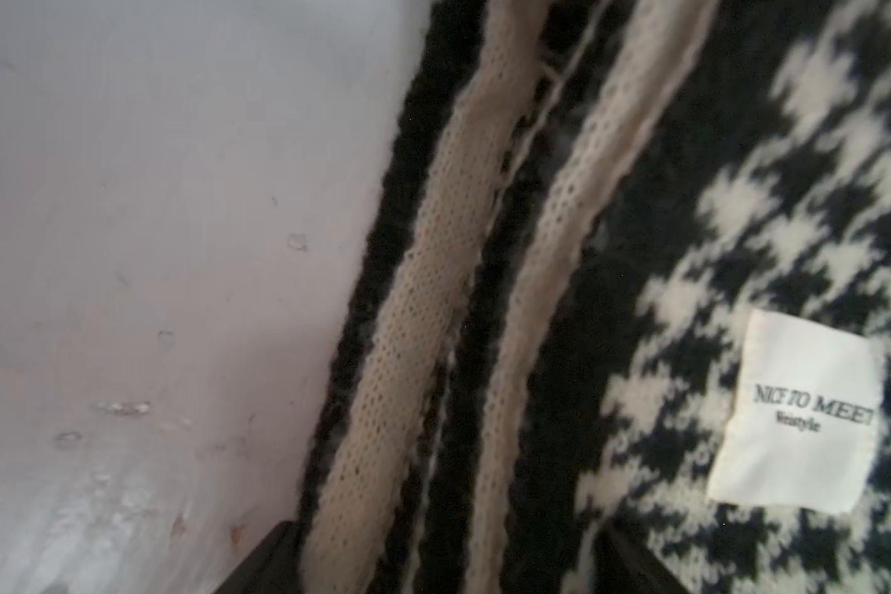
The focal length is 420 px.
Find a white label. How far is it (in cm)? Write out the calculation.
Position in the image: (794, 409)
Edge pixels: (782, 506), (827, 326)
Size in the image = sqrt((827 - 782)^2 + (506 - 326)^2) = 186 px
Real size: about 4.0 cm
Depth = focal length * real size / size in the image = 420 * 4.0 / 186 = 9.0 cm
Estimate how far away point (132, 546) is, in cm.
9.0
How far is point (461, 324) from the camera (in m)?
0.079
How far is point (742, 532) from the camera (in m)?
0.091
